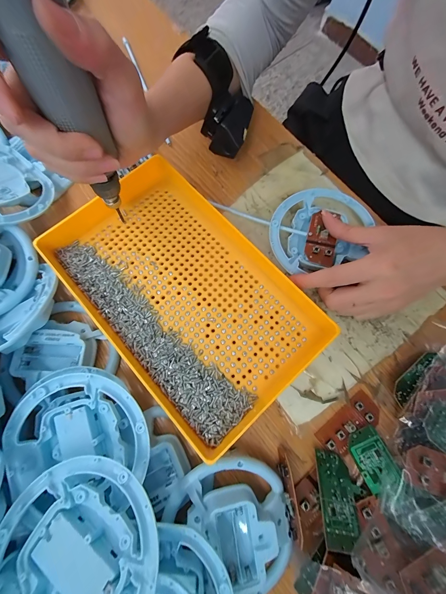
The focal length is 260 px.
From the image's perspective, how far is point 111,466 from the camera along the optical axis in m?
0.171

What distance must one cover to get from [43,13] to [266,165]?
24.3cm

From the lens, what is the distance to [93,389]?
19.2 cm

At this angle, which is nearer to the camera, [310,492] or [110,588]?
[110,588]

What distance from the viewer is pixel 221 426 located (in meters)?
0.212

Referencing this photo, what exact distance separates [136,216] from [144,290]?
0.084 meters

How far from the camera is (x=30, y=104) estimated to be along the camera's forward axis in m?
0.138

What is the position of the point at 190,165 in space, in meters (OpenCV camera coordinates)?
(-0.039, -0.156, 0.302)

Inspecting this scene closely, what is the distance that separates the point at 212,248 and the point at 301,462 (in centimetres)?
21.3

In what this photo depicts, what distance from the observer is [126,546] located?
15.2cm

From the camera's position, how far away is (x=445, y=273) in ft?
0.700

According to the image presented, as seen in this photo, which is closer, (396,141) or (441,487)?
(441,487)

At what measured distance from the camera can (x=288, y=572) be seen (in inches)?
7.76

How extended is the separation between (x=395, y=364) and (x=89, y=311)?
29.0 centimetres

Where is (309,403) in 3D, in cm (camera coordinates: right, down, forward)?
(8.0, 9.8, 23.4)

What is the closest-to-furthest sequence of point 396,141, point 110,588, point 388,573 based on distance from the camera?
point 110,588
point 388,573
point 396,141

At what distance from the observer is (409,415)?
20.8cm

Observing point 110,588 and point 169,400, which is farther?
point 169,400

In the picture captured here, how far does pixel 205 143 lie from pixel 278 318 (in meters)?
0.231

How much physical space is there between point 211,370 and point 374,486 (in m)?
0.160

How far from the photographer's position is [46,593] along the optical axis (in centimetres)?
15.7

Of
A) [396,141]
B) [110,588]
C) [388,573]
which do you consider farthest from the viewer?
[396,141]

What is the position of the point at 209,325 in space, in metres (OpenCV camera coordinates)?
(-0.013, 0.027, 0.239)
